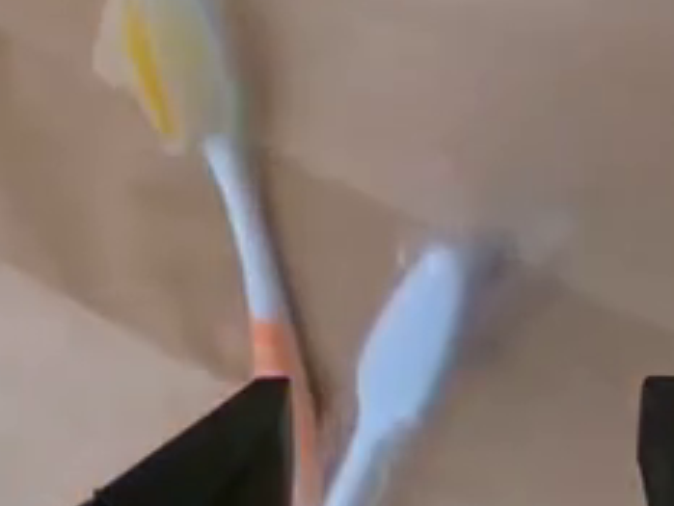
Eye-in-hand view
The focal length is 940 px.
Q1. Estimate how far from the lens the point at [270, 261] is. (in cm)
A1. Depth: 16.7 cm.

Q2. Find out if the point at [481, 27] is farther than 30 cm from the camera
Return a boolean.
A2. false

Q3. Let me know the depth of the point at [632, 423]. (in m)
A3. 0.147 m.

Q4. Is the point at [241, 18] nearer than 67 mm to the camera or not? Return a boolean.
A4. false

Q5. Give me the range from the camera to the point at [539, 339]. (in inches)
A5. Maybe 5.9 in.

